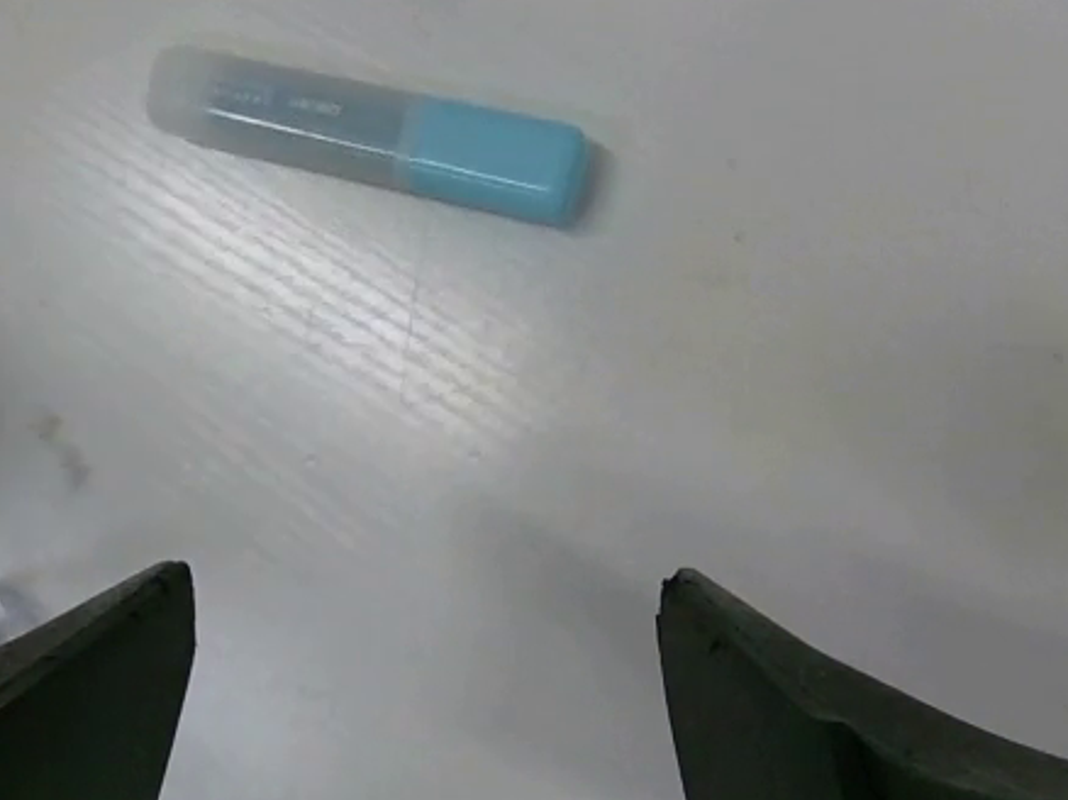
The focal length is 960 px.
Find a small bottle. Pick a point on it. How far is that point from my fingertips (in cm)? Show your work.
Where the fingertips would meet: pixel (422, 587), depth ≈ 14.9 cm
Small bottle: pixel (430, 147), depth ≈ 23.7 cm
Forward = object depth − fingertip depth = 23.7 − 14.9 = 8.8 cm
Right of the fingertips ≈ -0.2 cm
Down from the fingertips ≈ -9.7 cm
Distance = √(forward² + right² + down²) = √(8.8² + (-0.2)² + (-9.7)²) = 13.1 cm
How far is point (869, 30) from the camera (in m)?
0.23
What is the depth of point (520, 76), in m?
0.24
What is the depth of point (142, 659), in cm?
12.6
